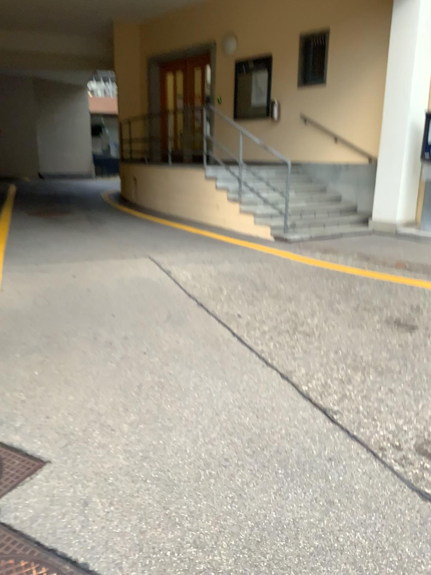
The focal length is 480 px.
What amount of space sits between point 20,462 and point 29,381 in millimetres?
741

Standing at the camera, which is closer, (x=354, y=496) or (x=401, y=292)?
(x=354, y=496)

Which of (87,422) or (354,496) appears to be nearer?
(354,496)

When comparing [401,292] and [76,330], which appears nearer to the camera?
[76,330]

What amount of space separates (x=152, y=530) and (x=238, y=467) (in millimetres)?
496

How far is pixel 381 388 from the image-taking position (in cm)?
278

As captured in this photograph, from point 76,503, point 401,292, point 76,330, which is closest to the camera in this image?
point 76,503

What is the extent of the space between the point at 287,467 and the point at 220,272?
2.88 m

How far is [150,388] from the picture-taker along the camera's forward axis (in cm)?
273

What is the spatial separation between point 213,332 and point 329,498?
1.71 m

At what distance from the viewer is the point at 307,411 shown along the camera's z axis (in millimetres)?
2549

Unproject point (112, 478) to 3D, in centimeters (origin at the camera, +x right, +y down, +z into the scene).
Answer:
(-43, 83, 202)

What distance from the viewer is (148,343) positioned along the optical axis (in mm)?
3291

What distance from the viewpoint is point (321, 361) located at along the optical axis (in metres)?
3.10

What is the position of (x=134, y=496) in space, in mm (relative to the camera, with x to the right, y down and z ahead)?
(-320, 862, 1920)

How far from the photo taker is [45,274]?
15.1ft

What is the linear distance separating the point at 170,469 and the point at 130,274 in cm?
281

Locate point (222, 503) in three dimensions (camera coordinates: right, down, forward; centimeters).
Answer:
(3, 88, 190)

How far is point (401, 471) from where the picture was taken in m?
2.10

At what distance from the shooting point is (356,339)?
3451mm

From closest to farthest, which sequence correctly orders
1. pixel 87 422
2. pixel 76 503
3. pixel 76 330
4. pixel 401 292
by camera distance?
pixel 76 503
pixel 87 422
pixel 76 330
pixel 401 292

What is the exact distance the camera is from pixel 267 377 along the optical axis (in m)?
2.88

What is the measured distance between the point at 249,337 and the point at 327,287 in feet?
4.83
